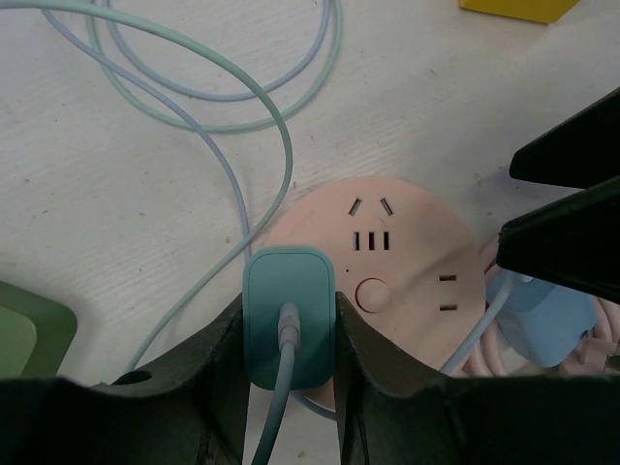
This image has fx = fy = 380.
What's the camera depth reading for the round pink socket at column 397, row 262 in centimeters? Leave out the unit. 15.6
Say which is more distant from the camera: point column 66, row 223 or the teal plug at column 288, row 315. point column 66, row 223
Could you tell me how far apart the teal plug at column 288, row 315 and the round pink socket at column 397, row 262 really are in centimeters? Leave out the unit. 6.6
Along the viewing direction, how far away is point column 465, row 241 in centimeters? Leave out the unit. 15.9
What depth does the camera see point column 335, row 183 at in centimeters? Leave out the unit. 15.6
Find the real distance, not the image one, between point column 465, row 241 and point column 65, row 349. [centimeters] Leave out the unit. 18.6
Find the real distance, not the image one, between point column 206, row 419 and point column 474, row 82. [centimeters] Leave out the unit. 21.7
